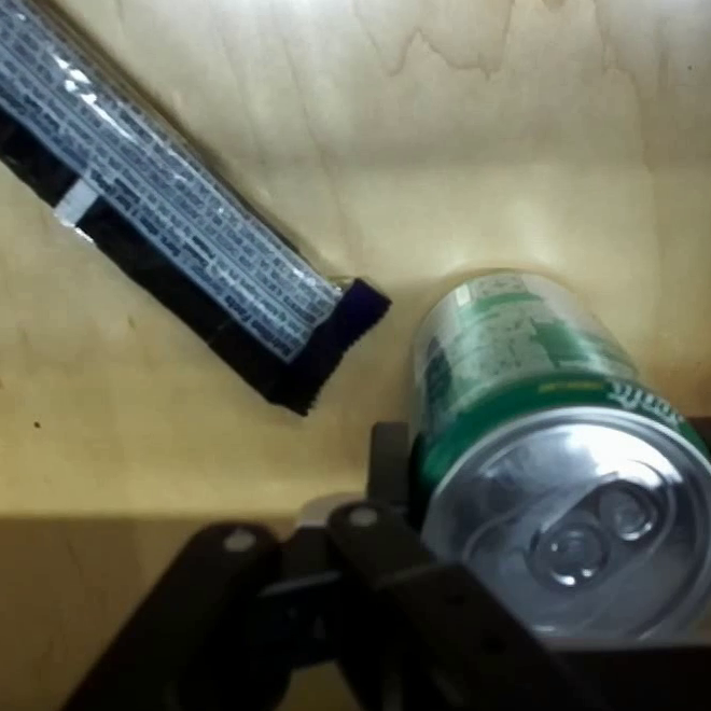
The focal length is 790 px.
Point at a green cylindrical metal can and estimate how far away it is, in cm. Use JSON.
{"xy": [561, 463], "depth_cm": 13.2}
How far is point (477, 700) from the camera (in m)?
0.079
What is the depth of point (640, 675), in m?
0.092
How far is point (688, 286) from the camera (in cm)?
22.6
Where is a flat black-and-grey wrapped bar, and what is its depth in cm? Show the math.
Position in the image: (126, 182)
Edges: (54, 210), (147, 105)
Size in the image = √((147 - 54)² + (210 - 105)²) = 140 px
True size ≈ 3.6 cm
Distance from the camera = focal length × true size / size in the image = 790 × 3.6 / 140 = 20.3 cm
